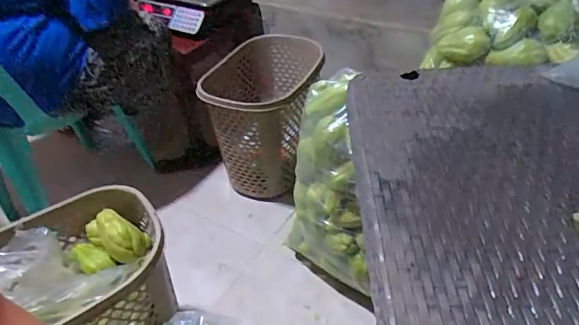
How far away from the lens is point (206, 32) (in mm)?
1394

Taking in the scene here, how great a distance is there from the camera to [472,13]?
109.4cm

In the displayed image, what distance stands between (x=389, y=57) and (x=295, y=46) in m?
0.319

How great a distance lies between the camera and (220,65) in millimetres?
1460

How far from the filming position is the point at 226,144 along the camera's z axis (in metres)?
1.305

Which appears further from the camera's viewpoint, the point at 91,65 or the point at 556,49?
the point at 91,65

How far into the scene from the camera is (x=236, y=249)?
4.208 feet

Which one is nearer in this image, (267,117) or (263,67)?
(267,117)

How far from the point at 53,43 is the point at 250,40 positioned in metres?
0.585

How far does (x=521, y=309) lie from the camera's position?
1.271 feet

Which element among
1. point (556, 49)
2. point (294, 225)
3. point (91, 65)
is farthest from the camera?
point (294, 225)

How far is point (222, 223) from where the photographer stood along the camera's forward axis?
1.333 m

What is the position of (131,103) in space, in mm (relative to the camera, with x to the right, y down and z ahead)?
(-452, -169, 1257)

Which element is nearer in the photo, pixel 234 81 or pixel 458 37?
pixel 458 37

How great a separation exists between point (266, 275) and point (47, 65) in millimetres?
782

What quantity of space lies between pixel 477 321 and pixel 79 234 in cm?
86.5

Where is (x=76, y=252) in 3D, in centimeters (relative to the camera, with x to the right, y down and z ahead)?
(-44.9, 19.0, 92.9)

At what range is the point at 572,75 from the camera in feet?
1.999

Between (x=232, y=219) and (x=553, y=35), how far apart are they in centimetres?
96.5

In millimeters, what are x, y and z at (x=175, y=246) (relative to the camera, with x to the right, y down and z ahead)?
(-329, 242, 1268)

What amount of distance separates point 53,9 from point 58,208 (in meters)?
0.468

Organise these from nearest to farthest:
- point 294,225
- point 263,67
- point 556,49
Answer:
point 556,49, point 294,225, point 263,67

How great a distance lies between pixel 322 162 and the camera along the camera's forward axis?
0.964 m
